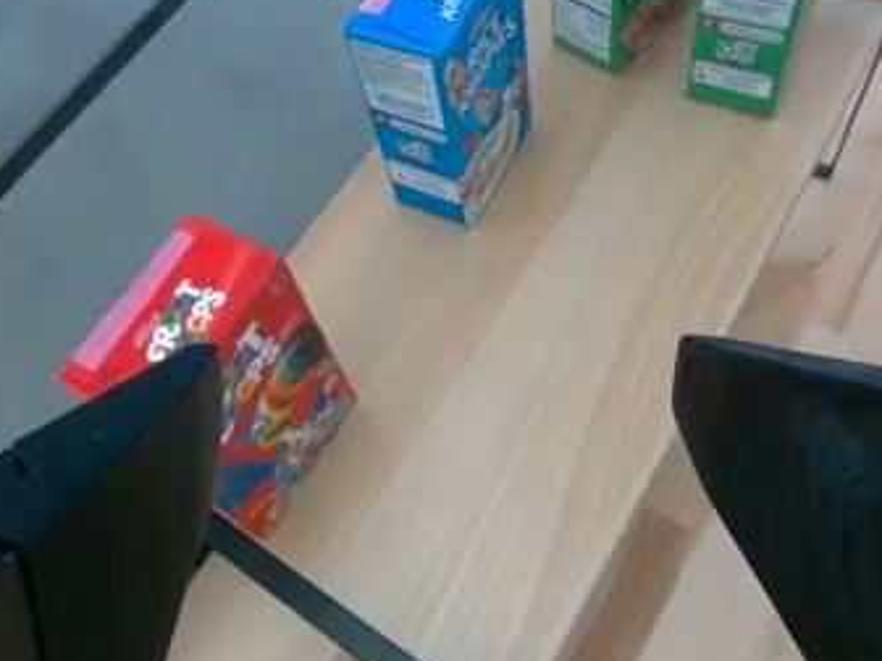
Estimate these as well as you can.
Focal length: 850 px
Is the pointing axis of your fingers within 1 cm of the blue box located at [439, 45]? No.
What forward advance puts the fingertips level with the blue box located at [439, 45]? 22.7 cm.
